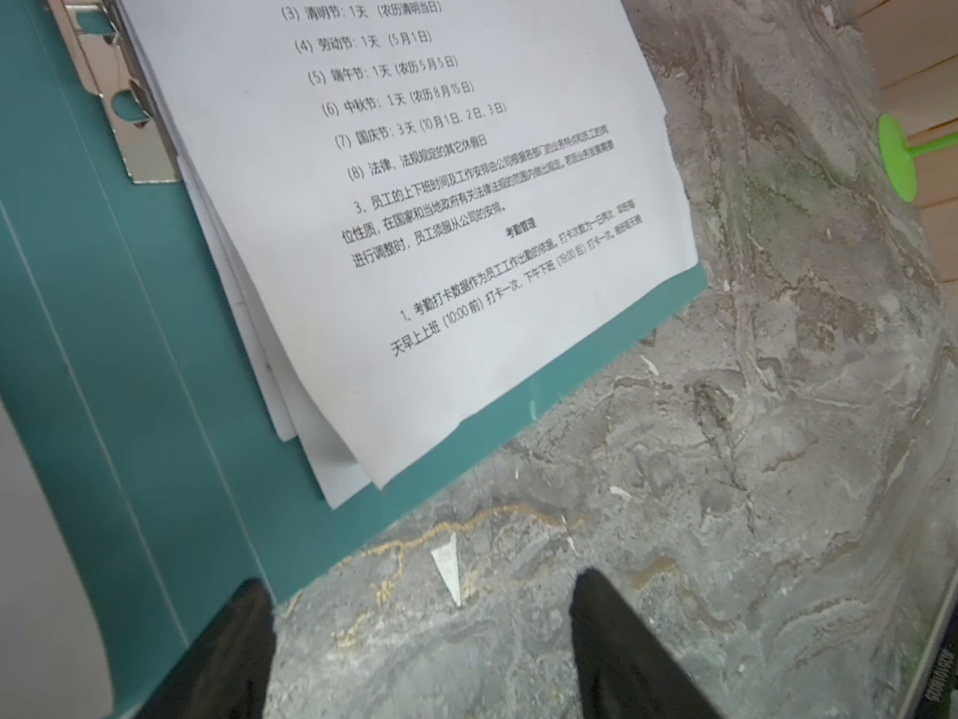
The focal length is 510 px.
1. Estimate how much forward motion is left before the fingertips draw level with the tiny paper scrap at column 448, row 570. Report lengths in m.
0.05 metres
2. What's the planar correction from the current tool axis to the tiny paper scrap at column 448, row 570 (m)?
right by 0.01 metres / down by 0.05 metres
